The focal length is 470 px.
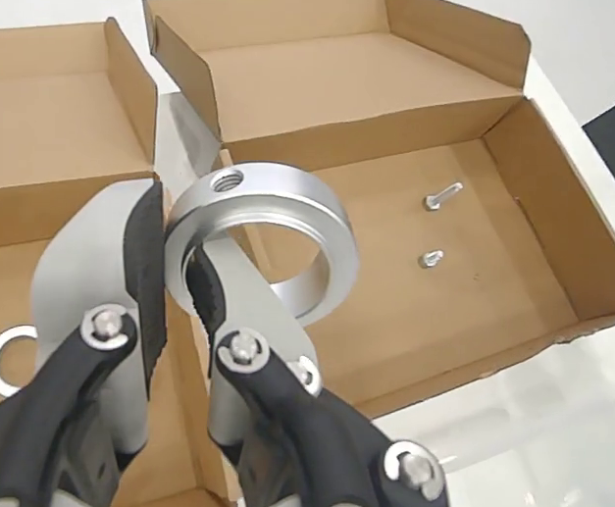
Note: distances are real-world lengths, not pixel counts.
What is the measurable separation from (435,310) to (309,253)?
12.2cm

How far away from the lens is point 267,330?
3.86 inches

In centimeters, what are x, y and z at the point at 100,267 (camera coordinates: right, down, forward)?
(-4.1, 0.3, 8.9)

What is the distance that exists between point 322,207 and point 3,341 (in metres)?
0.278

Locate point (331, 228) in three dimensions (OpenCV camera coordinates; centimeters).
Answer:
(0.6, -0.6, 12.1)

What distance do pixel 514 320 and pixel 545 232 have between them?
96mm

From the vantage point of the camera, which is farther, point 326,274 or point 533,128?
point 533,128

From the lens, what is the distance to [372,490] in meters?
0.076

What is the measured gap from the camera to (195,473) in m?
0.324

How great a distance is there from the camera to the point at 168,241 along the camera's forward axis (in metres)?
0.114

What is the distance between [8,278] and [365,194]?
1.064ft

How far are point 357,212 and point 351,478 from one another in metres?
0.392

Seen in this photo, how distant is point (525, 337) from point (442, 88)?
23.8 centimetres

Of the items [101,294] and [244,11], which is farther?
[244,11]

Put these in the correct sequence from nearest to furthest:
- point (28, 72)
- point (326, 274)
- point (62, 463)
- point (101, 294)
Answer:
point (62, 463)
point (101, 294)
point (326, 274)
point (28, 72)

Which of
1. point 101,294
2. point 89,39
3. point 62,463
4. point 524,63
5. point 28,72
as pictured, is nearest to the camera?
point 62,463

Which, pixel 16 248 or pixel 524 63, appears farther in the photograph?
pixel 524 63

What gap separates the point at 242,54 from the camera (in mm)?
504

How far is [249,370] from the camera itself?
8.8cm

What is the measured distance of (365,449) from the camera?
0.087 meters

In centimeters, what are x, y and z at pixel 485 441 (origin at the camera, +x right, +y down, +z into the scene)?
(14.0, 15.2, 43.1)

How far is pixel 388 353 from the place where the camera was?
42.0cm

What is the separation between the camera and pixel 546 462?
449 mm
